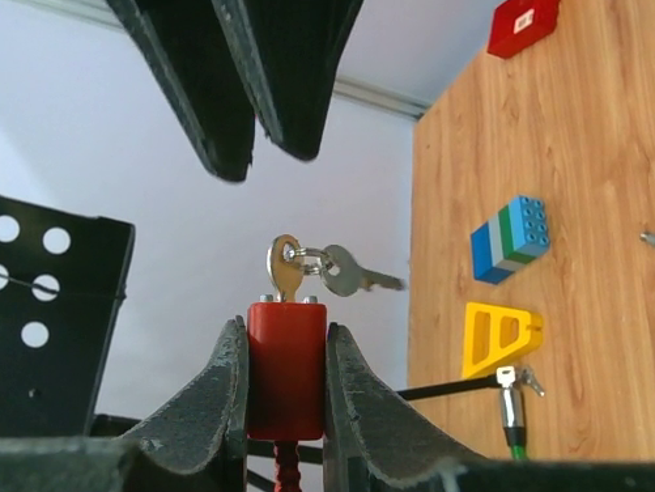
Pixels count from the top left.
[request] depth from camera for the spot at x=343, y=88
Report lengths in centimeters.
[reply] about 103.5 centimeters
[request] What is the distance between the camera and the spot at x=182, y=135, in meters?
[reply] about 0.910 meters
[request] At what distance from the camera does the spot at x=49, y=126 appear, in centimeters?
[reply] about 84.0 centimeters
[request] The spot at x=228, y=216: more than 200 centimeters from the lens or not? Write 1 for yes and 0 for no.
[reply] 0
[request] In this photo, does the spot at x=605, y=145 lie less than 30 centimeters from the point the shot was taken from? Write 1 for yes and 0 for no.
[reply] 0
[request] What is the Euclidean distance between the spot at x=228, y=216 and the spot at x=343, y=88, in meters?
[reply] about 0.335 meters
